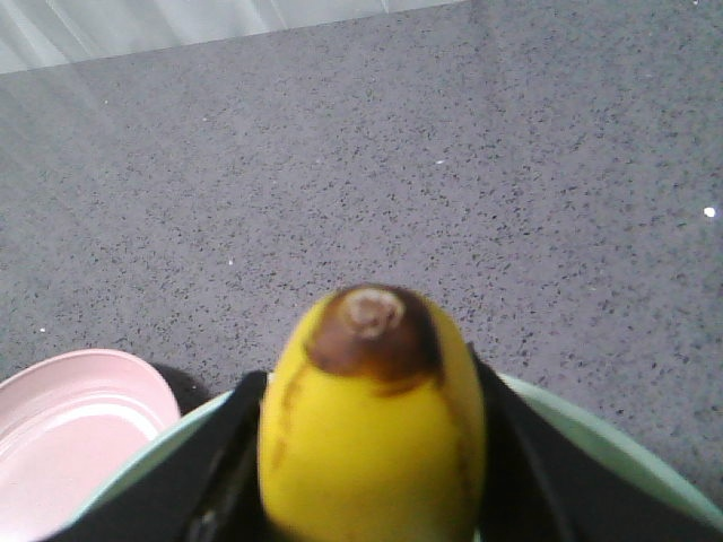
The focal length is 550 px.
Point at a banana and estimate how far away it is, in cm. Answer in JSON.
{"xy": [373, 422], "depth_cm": 7.1}
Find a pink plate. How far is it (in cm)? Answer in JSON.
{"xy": [84, 409], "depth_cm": 31.2}
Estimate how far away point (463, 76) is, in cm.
41.1
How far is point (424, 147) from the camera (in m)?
0.373
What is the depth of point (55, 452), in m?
0.306
